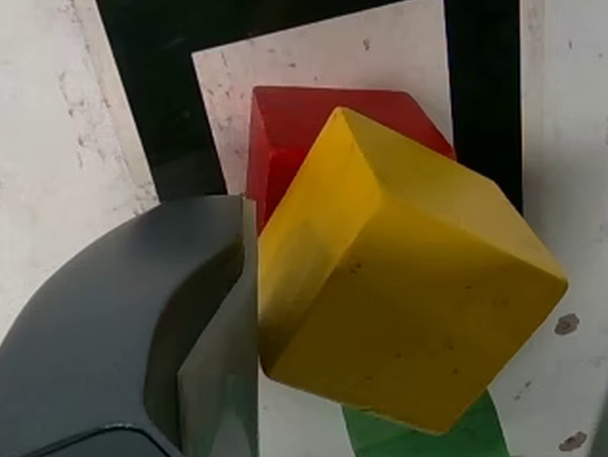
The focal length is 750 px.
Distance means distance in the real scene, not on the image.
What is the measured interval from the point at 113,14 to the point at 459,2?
0.08m

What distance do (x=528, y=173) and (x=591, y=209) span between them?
2.5cm

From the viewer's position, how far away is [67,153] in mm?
188

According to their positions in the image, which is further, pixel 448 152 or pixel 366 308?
pixel 448 152

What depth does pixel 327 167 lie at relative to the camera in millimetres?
143

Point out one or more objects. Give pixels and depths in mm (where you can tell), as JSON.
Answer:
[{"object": "red cube", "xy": [283, 129], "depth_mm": 167}, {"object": "green cube", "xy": [434, 454]}, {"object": "yellow cube", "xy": [404, 272], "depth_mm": 123}]

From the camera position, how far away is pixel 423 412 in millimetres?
138

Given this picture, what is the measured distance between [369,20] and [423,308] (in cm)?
8.5

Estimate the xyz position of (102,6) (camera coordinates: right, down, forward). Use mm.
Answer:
(-46, -51, 172)

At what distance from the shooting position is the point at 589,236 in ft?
0.74

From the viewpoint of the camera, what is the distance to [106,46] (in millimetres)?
177

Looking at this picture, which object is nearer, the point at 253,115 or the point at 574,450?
the point at 253,115

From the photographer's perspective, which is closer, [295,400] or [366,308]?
[366,308]

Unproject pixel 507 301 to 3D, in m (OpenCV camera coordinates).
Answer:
(0.034, 0.012, 0.128)

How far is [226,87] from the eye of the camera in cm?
18.6

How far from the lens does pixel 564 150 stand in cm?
21.1

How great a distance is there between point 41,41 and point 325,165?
78 mm

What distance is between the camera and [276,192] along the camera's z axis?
6.36 inches
